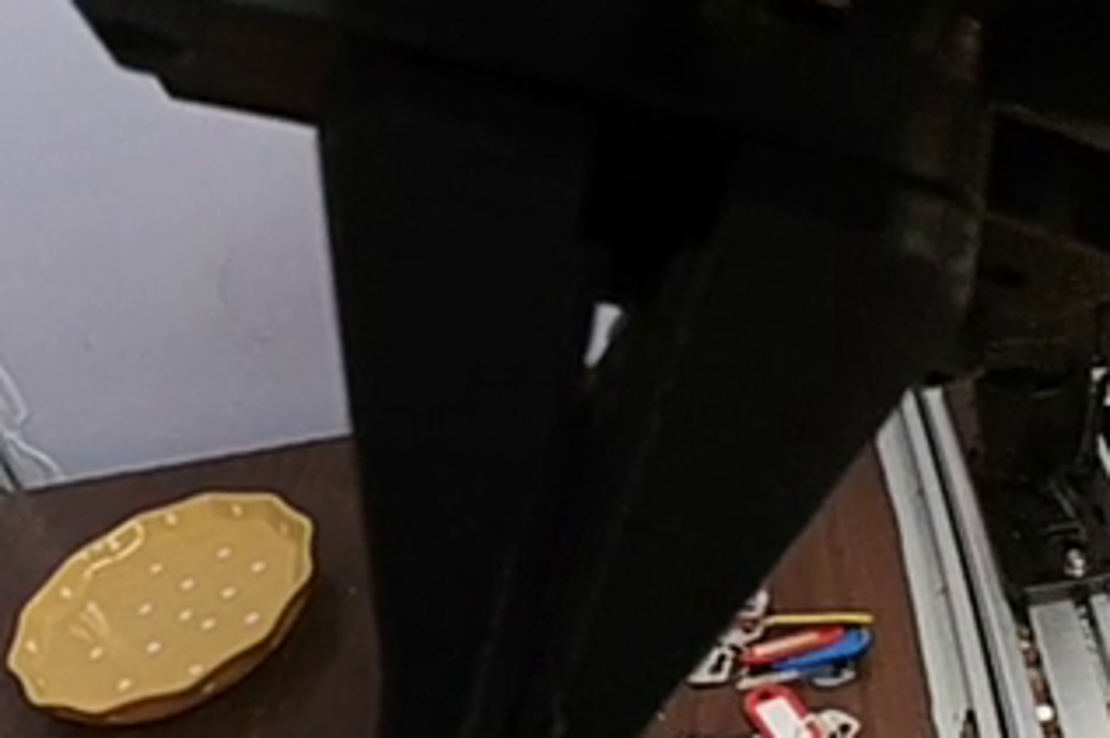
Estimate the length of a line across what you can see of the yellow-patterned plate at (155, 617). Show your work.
True size ~ 19.0 cm
Edge pixels: (21, 683), (309, 539)
Size in pixels = sqrt((309 - 21)**2 + (683 - 539)**2) = 322 px
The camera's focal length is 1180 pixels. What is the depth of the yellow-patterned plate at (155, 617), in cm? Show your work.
Depth = focal length * true size / size in pixels = 1180 * 19.0 / 322 = 69.6 cm
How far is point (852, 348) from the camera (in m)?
0.079
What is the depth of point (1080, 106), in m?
0.078
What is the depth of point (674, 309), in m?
0.081
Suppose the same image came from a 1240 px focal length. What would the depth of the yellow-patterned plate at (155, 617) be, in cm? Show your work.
Depth = focal length * true size / size in pixels = 1240 * 19.0 / 322 = 73.2 cm
